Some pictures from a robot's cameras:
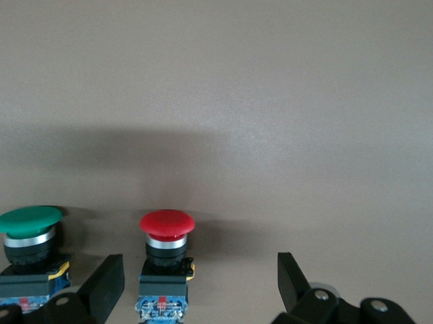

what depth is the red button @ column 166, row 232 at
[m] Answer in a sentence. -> The red button @ column 166, row 232 is at a depth of 0.177 m.
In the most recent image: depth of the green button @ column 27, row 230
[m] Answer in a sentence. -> The camera is separated from the green button @ column 27, row 230 by 0.170 m.
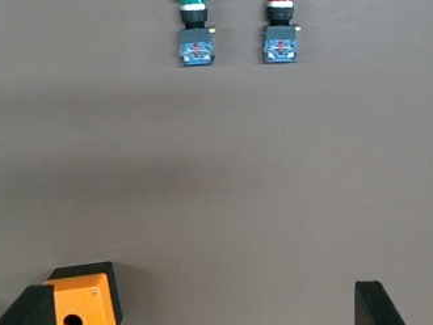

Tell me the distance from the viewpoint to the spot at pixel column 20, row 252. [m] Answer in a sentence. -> Relative to the camera, the spot at pixel column 20, row 252 sits at a depth of 0.635 m.
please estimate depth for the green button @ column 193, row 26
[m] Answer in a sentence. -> Looking through the camera, the green button @ column 193, row 26 is about 0.540 m away.
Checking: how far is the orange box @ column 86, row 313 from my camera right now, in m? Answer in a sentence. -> The orange box @ column 86, row 313 has a depth from the camera of 0.583 m.
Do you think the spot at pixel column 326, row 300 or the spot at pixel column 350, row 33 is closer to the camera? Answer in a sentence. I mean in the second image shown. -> Measured from the camera, the closer of the spot at pixel column 326, row 300 and the spot at pixel column 350, row 33 is the spot at pixel column 350, row 33.
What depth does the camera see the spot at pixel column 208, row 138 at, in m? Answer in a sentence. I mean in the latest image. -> The spot at pixel column 208, row 138 has a depth from the camera of 0.591 m.
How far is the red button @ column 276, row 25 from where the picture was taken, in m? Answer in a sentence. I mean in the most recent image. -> The red button @ column 276, row 25 sits 0.535 m from the camera.
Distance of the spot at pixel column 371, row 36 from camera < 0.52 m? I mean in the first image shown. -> Yes.
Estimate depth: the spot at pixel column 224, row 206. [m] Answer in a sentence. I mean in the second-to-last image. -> The range from the camera to the spot at pixel column 224, row 206 is 0.212 m.
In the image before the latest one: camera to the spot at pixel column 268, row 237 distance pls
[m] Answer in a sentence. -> The estimated depth of the spot at pixel column 268, row 237 from the camera is 0.218 m.
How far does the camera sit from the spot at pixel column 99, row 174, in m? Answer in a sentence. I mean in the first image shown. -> The spot at pixel column 99, row 174 is at a depth of 0.199 m.
